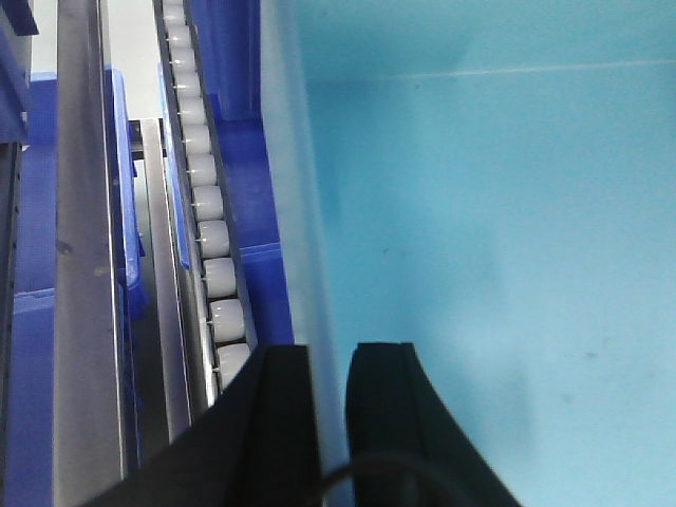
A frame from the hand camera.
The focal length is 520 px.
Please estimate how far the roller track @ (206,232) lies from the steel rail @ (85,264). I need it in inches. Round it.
From the roller track @ (206,232) to the steel rail @ (85,264) it is 4 in.

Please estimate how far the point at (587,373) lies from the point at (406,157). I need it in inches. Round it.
From the point at (587,373) to the point at (406,157) it is 4 in.

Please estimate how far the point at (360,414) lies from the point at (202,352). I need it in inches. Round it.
From the point at (360,414) to the point at (202,352) it is 13 in.

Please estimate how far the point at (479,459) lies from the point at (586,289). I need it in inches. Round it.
From the point at (479,459) to the point at (586,289) it is 6 in.

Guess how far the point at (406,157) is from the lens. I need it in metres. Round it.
The estimated depth of the point at (406,157) from the camera is 0.22 m.

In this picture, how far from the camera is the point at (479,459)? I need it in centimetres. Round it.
From where the picture was taken, the point at (479,459) is about 8 cm away.

